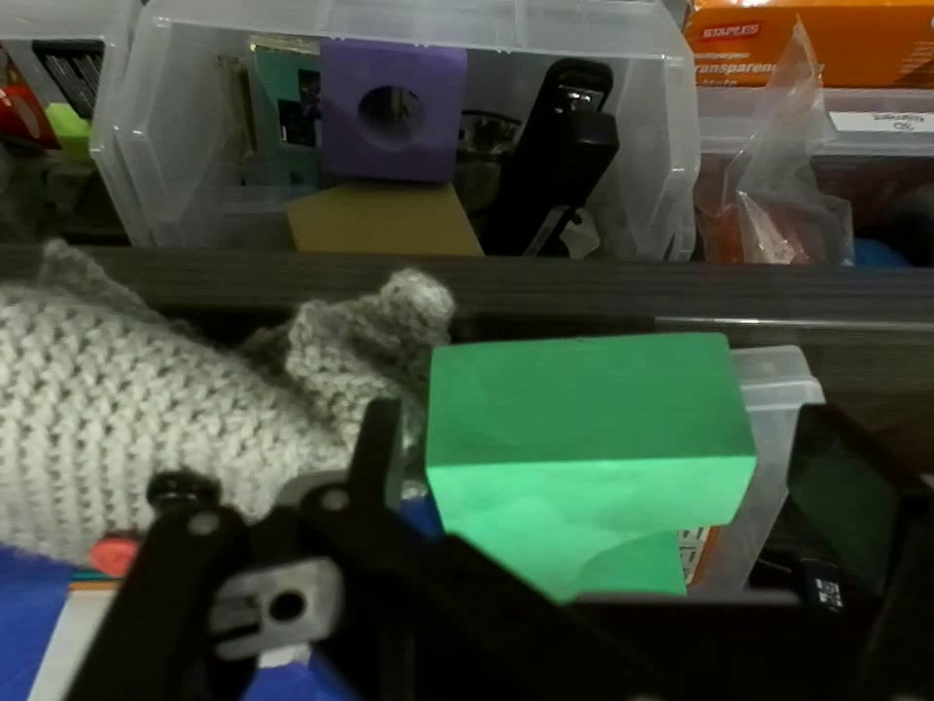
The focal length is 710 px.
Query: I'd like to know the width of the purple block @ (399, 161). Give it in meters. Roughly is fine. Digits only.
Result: 0.07
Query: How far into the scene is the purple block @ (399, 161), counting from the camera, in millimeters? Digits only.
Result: 405
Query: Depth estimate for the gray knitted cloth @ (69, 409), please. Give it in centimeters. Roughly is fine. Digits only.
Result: 17
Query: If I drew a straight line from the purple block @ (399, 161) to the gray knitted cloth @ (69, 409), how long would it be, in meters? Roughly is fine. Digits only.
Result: 0.27
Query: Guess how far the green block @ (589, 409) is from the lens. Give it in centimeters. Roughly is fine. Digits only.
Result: 16
